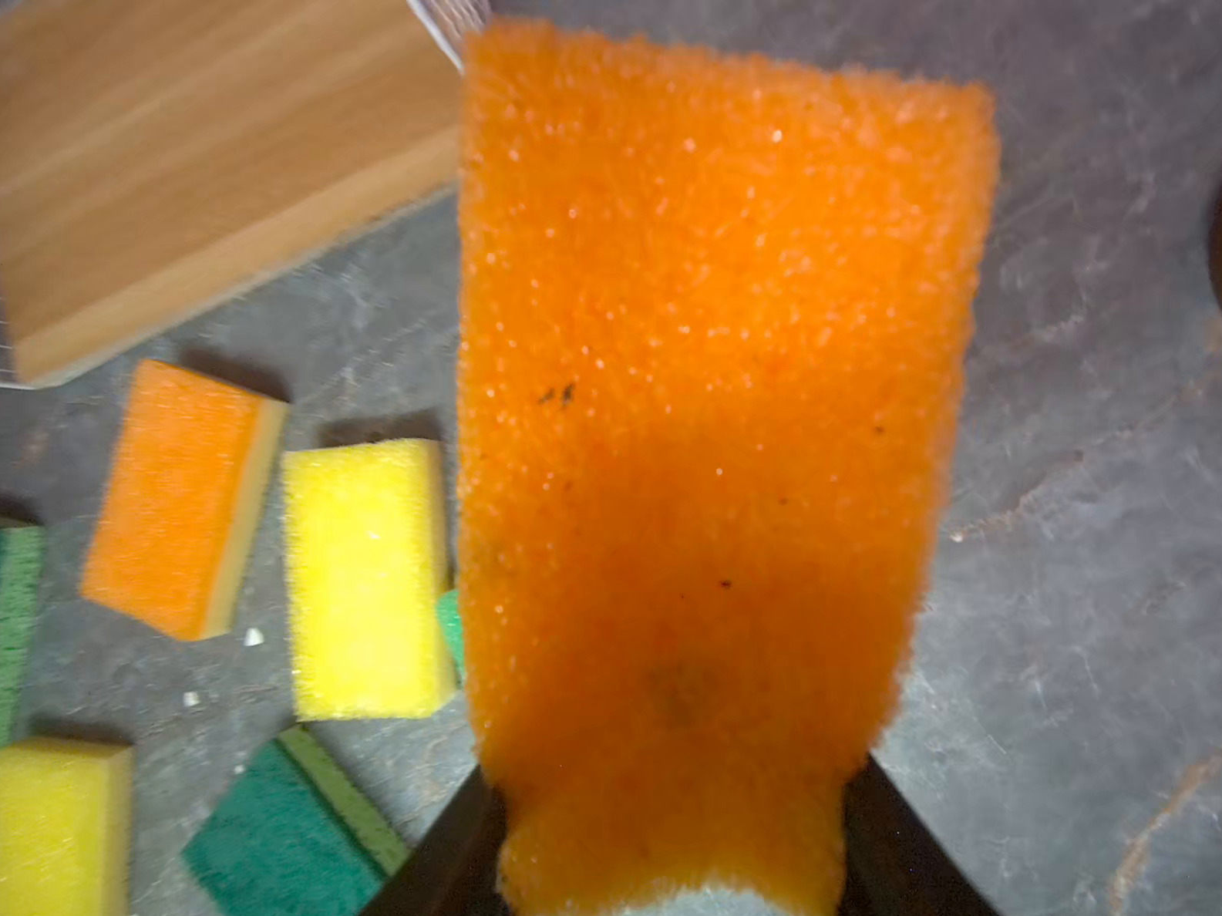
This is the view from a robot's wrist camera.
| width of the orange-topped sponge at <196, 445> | 7.3 cm |
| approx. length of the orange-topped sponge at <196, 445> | 11.6 cm |
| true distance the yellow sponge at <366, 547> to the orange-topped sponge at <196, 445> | 10.3 cm |
